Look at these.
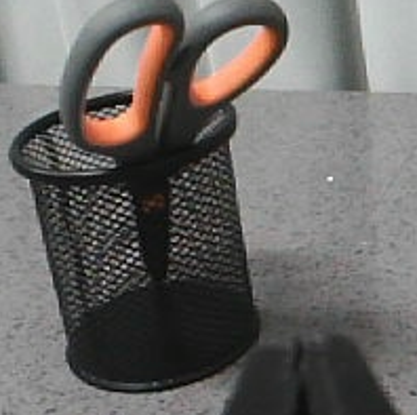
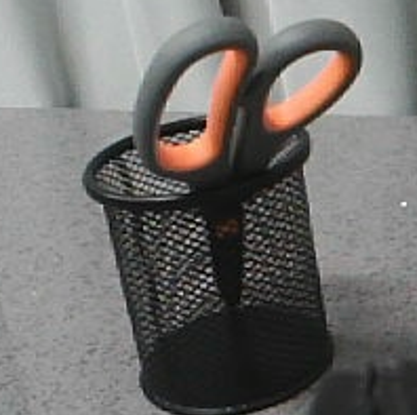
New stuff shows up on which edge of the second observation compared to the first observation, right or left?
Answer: left
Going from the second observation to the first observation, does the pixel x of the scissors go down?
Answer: yes
